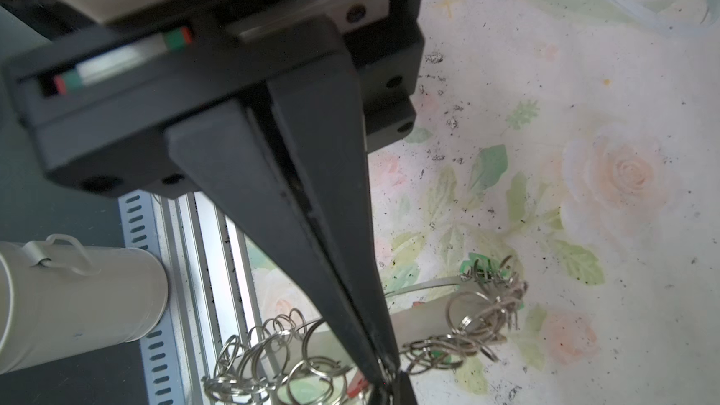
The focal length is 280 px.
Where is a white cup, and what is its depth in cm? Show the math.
Location: (82, 298)
Endpoints: (70, 237), (85, 351)
Size in pixels = √((85 − 70)² + (351 − 237)²) = 115 px
Actual size ≈ 9.1 cm
Distance = focal length × actual size ÷ size in pixels = 280 × 9.1 ÷ 115 = 22.2 cm
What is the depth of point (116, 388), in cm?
29.3
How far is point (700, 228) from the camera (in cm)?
25.2
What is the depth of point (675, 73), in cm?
26.9
